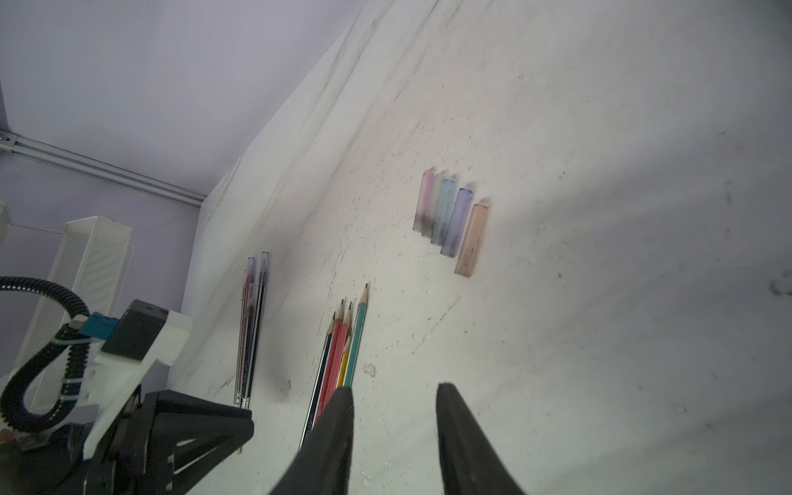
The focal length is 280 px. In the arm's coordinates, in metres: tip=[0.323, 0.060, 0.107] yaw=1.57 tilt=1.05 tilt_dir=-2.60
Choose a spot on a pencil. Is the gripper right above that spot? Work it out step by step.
Pencil: pixel (364, 298)
Spot straight below the gripper: (502, 384)
Error right in the picture ≈ -0.113 m
Error up in the picture ≈ 0.059 m
Picture right, in the arm's axes = (cos(yaw), sin(yaw)) = (cos(1.57), sin(1.57)) = (0.001, 1.000)
Picture up, in the arm's axes = (-sin(yaw), cos(yaw)) = (-1.000, 0.001)
Move = error right · picture right + error up · picture up = -0.113 · (0.001, 1.000) + 0.059 · (-1.000, 0.001) = (-0.059, -0.113) m
Goal = tip + move = (0.323, 0.060) + (-0.059, -0.113) = (0.264, -0.053) m
Length of the move = √((-0.059)² + (-0.113)²) = 0.127 m
Lined up (within 0.02 m)? 0.127 ≥ 0.02, so no
